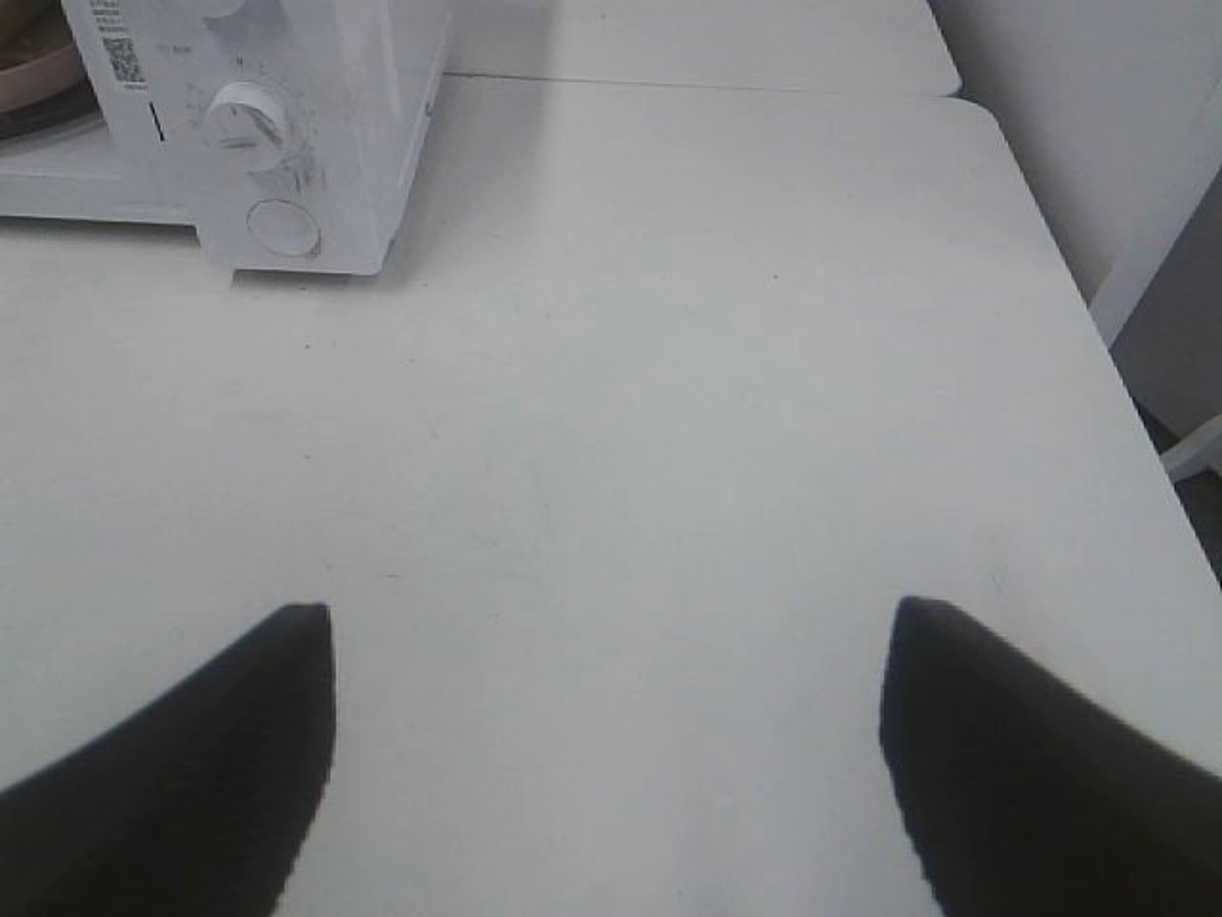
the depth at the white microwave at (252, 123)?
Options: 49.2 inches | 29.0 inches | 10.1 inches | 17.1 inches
17.1 inches
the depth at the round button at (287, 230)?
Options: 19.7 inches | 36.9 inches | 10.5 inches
19.7 inches
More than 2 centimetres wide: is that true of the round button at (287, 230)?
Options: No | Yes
Yes
